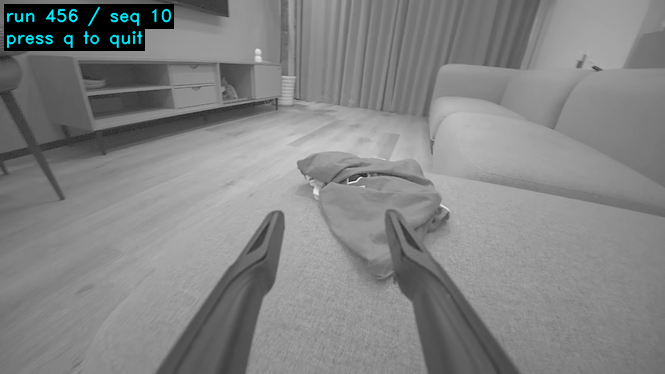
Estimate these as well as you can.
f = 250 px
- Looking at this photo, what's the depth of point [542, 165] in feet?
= 2.1
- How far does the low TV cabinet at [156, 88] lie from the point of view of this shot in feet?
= 5.3
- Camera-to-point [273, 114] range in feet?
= 9.1
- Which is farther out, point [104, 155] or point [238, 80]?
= point [238, 80]
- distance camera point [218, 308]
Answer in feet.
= 0.2
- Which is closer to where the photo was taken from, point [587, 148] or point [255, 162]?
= point [587, 148]
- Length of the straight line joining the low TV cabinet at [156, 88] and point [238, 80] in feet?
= 3.2
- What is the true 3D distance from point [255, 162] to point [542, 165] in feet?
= 4.2
